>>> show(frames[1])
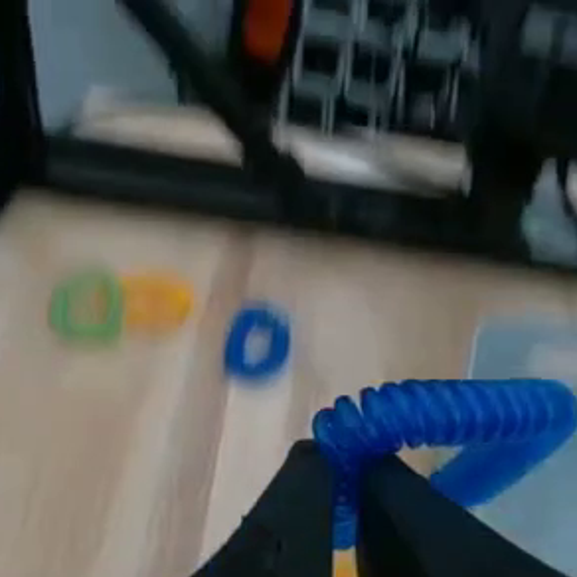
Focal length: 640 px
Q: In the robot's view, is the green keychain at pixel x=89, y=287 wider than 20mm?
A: Yes
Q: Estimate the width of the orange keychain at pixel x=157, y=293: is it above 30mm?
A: Yes
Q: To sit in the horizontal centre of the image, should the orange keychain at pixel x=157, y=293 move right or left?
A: Right
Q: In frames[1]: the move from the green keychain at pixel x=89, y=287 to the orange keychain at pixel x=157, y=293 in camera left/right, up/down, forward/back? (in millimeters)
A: Right 43mm / down 3mm / forward 4mm
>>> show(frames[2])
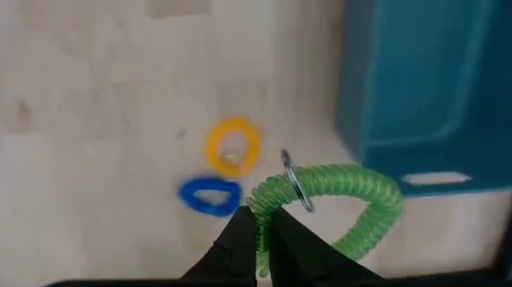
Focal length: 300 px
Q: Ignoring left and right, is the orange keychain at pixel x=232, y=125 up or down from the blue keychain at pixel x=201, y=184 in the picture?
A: Up
